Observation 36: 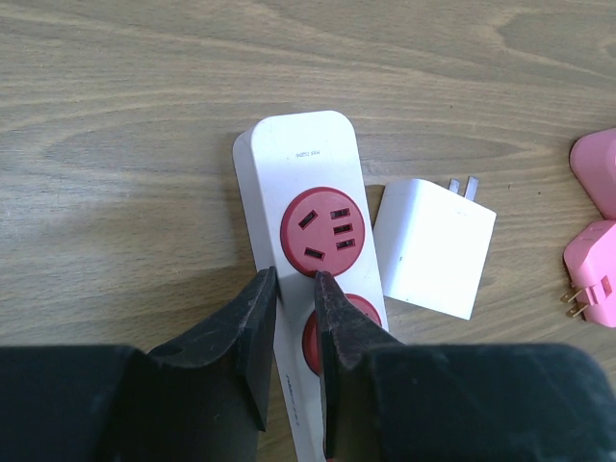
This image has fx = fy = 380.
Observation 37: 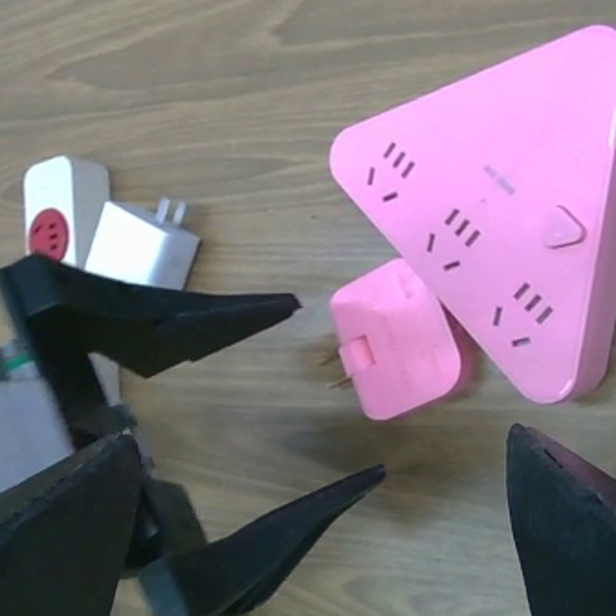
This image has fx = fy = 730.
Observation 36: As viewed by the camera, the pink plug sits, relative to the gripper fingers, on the right.
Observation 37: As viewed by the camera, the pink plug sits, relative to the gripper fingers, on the right.
